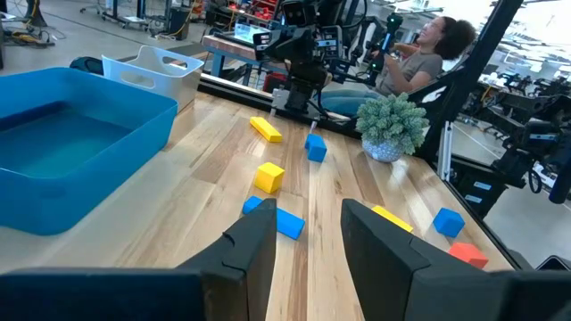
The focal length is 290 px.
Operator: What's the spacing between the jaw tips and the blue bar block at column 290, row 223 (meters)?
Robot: 0.242 m
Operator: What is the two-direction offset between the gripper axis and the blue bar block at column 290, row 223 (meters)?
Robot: 0.007 m left, 0.130 m down
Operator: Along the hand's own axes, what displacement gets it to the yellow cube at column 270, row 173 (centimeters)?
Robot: 3.5 cm left, 9.8 cm down, 28.3 cm forward
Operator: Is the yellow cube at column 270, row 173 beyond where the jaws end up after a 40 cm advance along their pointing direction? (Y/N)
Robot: N
